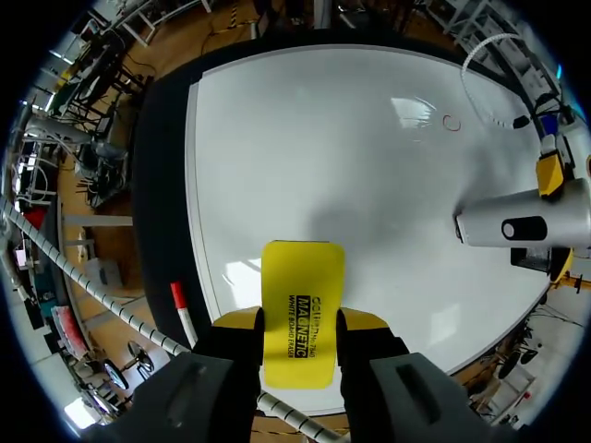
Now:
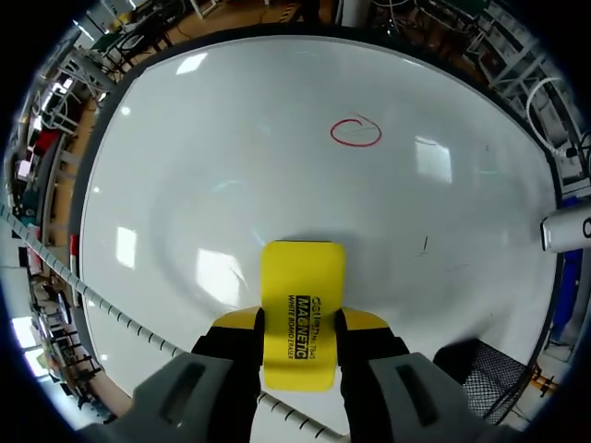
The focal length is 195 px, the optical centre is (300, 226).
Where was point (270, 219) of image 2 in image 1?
[443, 176]
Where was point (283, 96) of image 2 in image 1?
[410, 101]
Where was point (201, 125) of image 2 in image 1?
[371, 121]
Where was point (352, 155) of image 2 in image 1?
[455, 136]
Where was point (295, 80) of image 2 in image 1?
[408, 89]
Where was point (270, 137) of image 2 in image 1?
[421, 129]
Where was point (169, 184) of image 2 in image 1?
[370, 168]
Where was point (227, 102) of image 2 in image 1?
[378, 103]
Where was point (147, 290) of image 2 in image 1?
[375, 264]
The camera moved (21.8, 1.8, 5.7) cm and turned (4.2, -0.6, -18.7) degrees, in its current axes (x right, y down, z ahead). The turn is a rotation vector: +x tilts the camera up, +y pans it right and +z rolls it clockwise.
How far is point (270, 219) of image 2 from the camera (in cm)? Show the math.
In image 1: (443, 176)
Lens distortion: too large to triangulate
Depth by eye ≈ 14.0 cm
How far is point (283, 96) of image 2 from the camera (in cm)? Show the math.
In image 1: (410, 101)
Lens distortion: too large to triangulate
Depth by eye ≈ 15.0 cm
